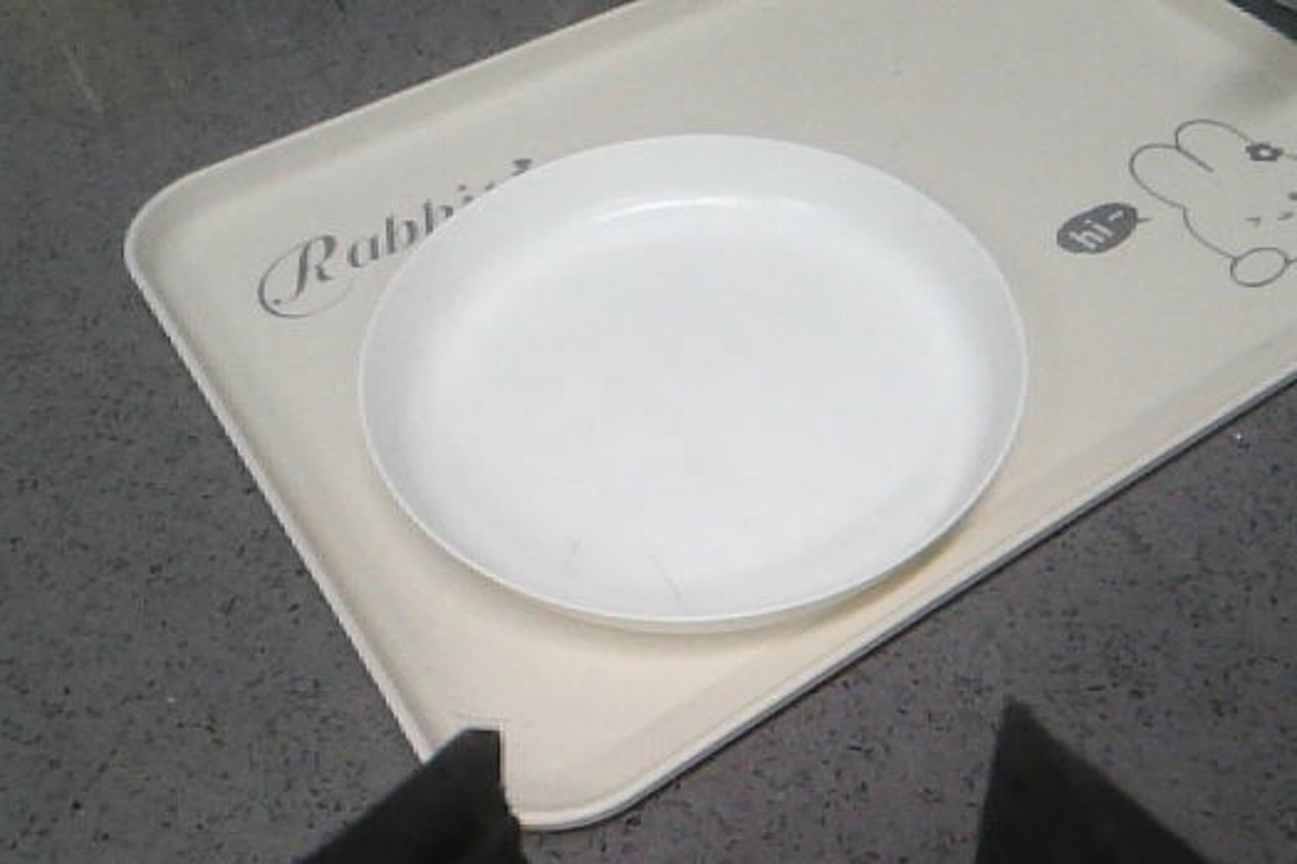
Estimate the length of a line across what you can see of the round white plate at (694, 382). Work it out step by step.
Actual span ≈ 18.1 cm
Edges: (362, 382), (1023, 382)
Span in the image = 1023 - 362 = 661 px
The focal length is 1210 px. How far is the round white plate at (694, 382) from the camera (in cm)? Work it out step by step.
Distance from the camera = focal length × actual span / span in the image = 1210 × 18.1 / 661 = 33.1 cm
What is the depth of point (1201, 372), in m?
0.355
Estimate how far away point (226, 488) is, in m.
0.337
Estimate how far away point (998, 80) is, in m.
0.437
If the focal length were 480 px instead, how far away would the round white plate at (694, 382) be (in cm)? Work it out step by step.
Distance from the camera = focal length × actual span / span in the image = 480 × 18.1 / 661 = 13.1 cm
